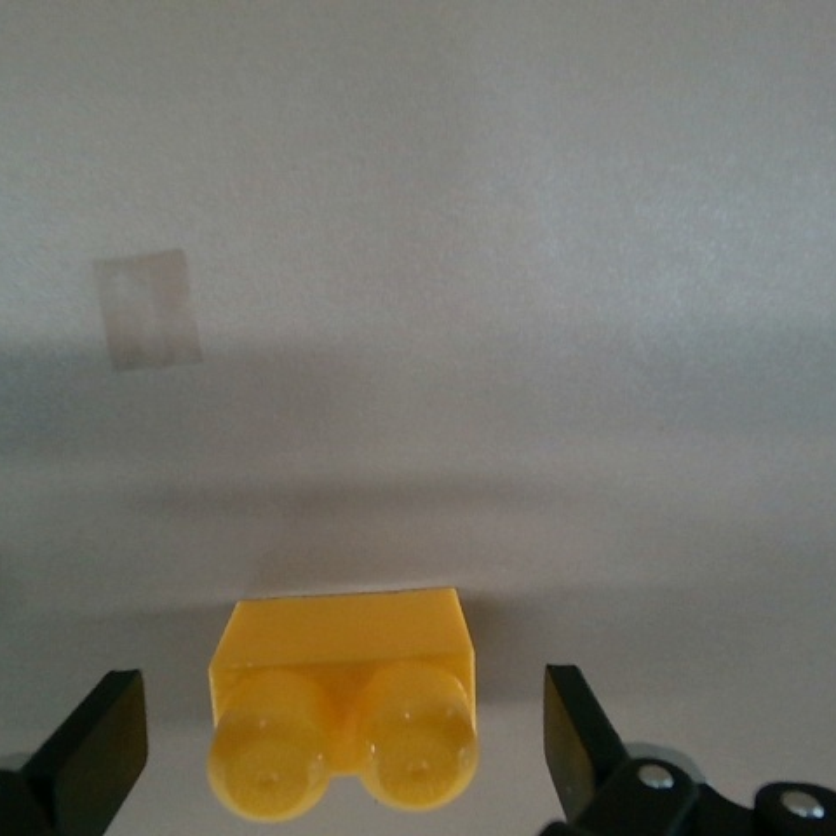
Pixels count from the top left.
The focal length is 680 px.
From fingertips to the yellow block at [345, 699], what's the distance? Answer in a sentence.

From the end effector fingertips to the yellow block at [345, 699] it is 0.5 centimeters.

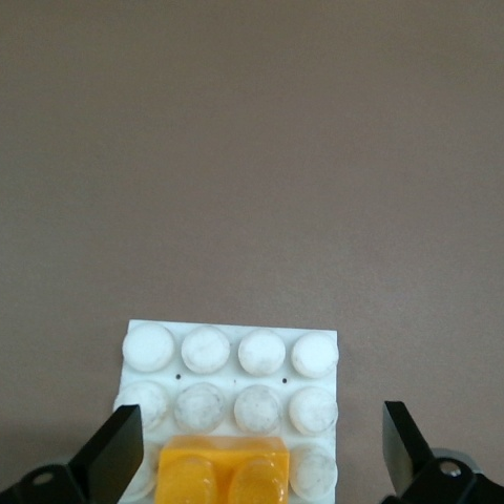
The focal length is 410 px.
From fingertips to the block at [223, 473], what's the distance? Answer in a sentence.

From the end effector fingertips to the block at [223, 473] it is 4.9 centimeters.

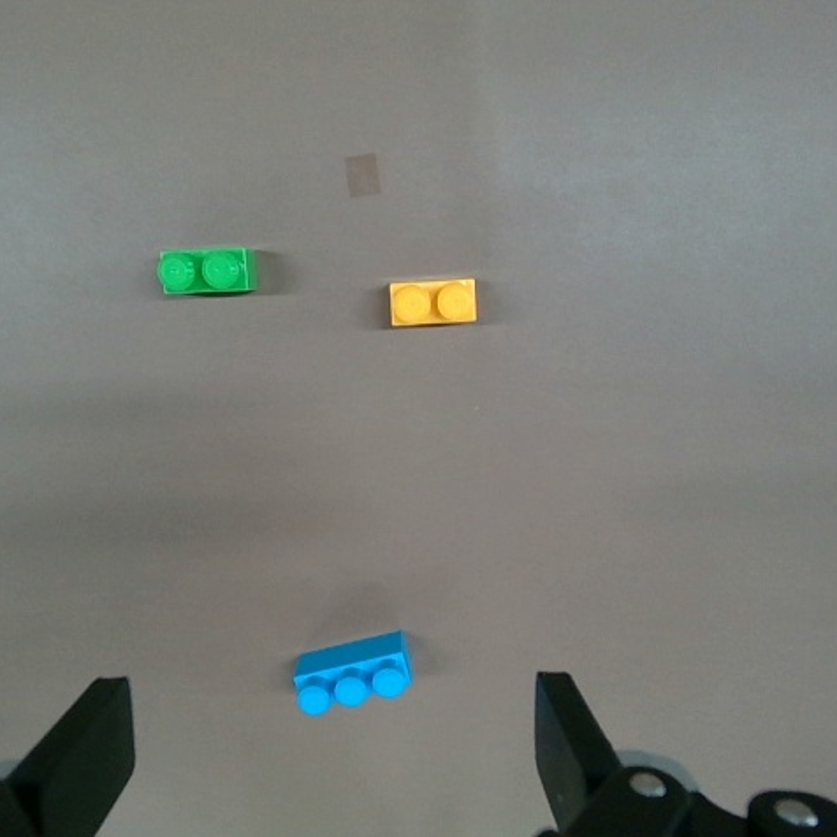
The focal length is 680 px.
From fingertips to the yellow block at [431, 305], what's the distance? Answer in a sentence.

From the end effector fingertips to the yellow block at [431, 305] it is 37.7 centimeters.

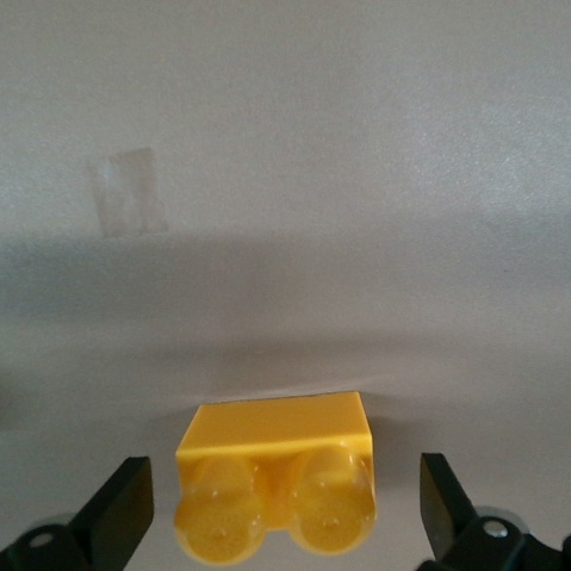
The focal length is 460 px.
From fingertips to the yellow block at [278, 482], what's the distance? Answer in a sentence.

From the end effector fingertips to the yellow block at [278, 482] it is 1.6 centimeters.

